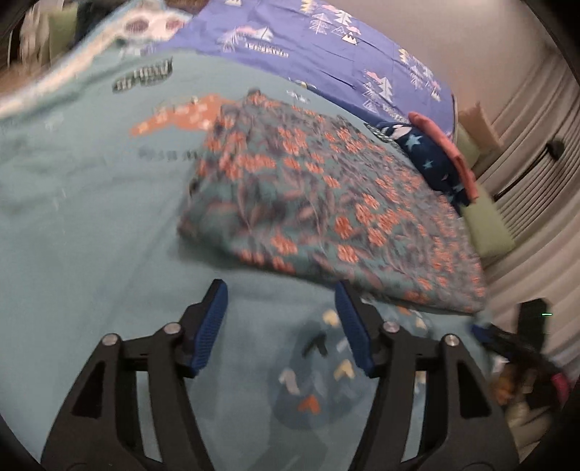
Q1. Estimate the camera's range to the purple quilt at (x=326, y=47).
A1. The purple quilt at (x=326, y=47) appears at a camera distance of 28.4 inches.

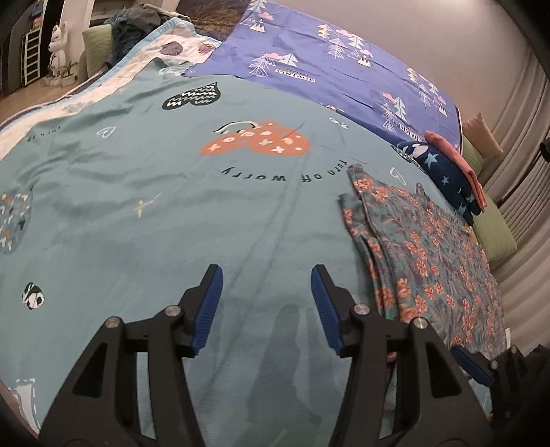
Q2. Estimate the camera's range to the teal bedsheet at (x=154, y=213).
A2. The teal bedsheet at (x=154, y=213) appears at a camera distance of 7.1 inches.

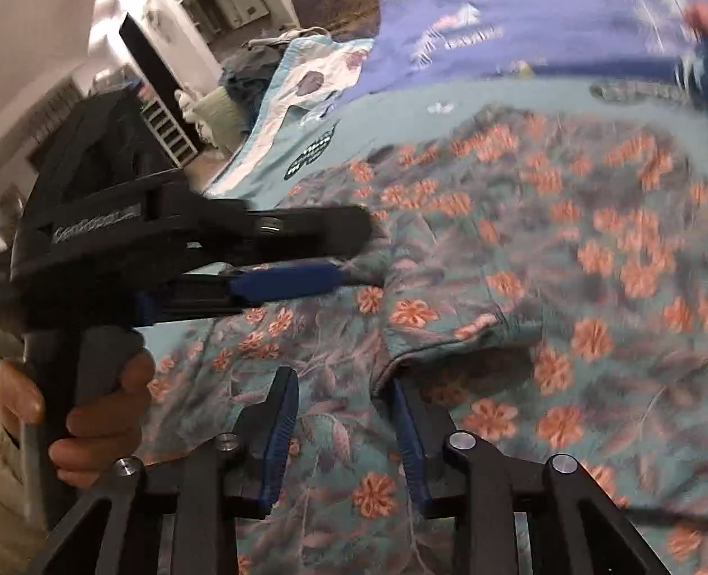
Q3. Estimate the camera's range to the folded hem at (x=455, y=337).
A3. The folded hem at (x=455, y=337) appears at a camera distance of 4.8 inches.

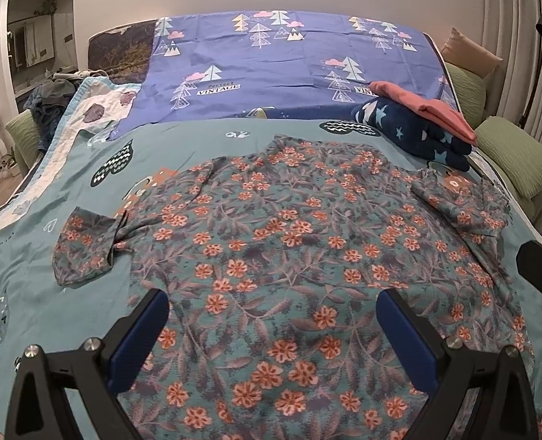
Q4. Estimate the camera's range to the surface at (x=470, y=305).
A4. The surface at (x=470, y=305) appears at a camera distance of 6.9 inches.

